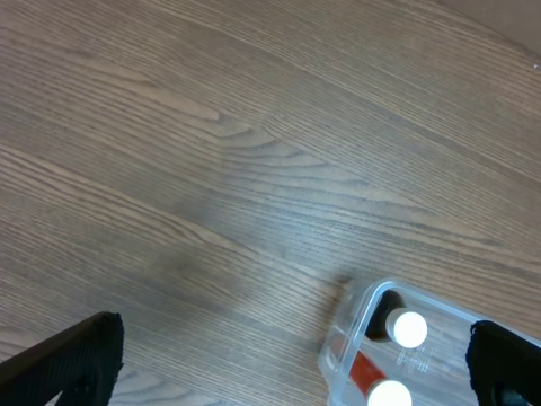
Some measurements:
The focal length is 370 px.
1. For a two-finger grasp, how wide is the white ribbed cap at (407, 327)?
Roughly 3.3 cm.
